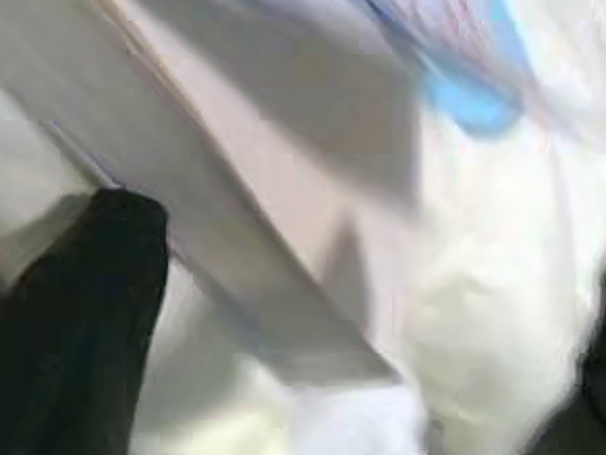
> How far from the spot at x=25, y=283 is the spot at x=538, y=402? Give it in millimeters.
190
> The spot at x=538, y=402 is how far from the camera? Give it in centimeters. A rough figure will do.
24
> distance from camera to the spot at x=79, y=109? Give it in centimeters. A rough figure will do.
10
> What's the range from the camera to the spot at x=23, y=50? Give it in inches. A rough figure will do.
4
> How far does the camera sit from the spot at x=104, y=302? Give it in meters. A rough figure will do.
0.08
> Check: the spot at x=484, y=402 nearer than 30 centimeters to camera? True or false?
True.
